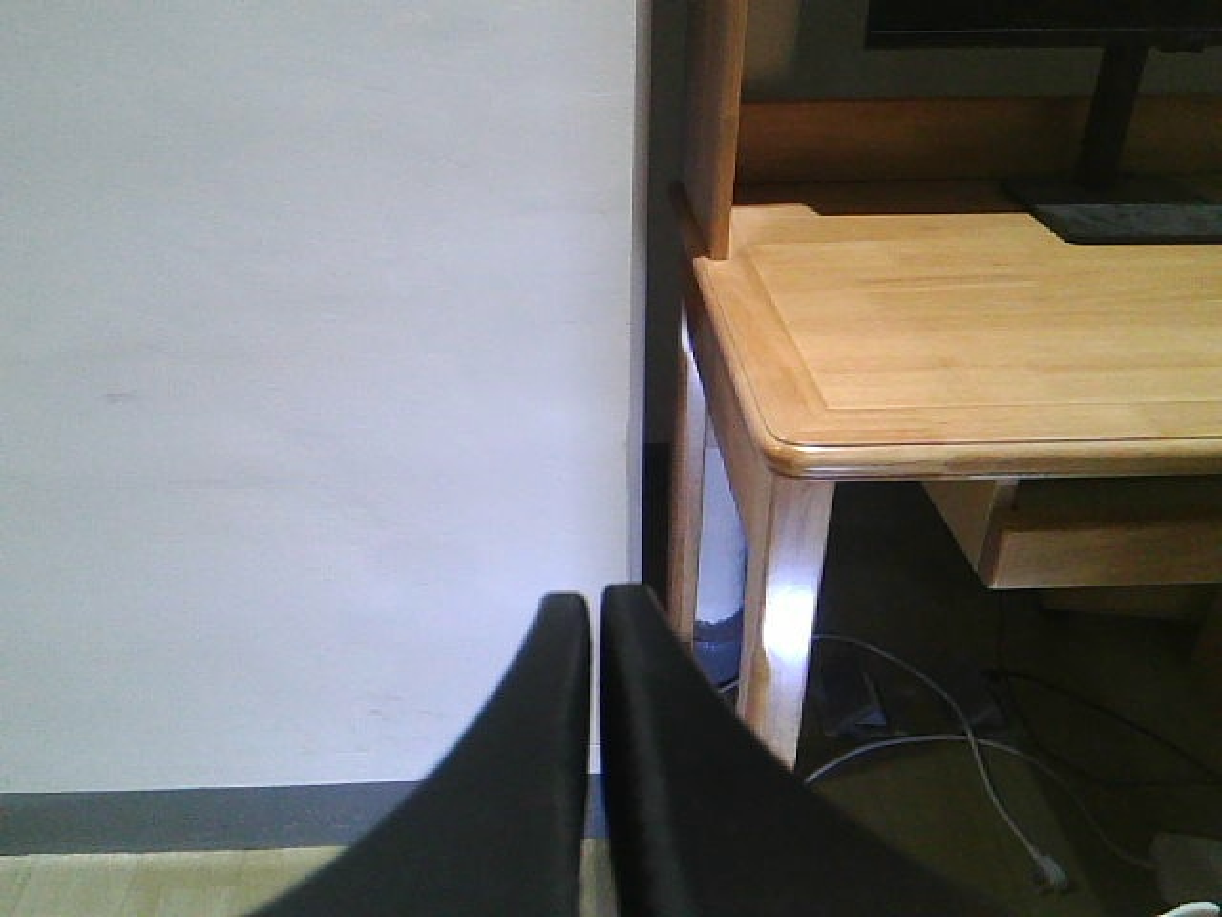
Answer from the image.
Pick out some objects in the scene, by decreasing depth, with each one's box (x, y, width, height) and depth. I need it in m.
1. white cable: [811, 634, 256, 258], 1.116 m
2. black computer monitor: [865, 0, 357, 243], 0.870 m

